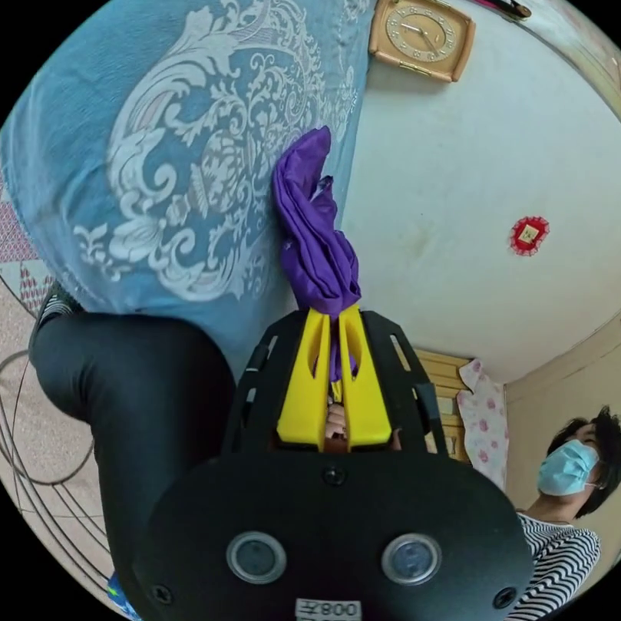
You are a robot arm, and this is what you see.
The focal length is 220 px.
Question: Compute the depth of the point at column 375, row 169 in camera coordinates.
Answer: Roughly 1.132 metres.

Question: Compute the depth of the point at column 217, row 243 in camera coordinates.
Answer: Roughly 0.249 metres.

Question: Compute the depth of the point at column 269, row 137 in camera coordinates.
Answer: Roughly 0.279 metres.

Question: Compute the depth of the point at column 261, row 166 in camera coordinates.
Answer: Roughly 0.291 metres.

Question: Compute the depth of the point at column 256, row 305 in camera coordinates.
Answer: Roughly 0.423 metres.

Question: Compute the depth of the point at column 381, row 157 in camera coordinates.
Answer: Roughly 1.061 metres.

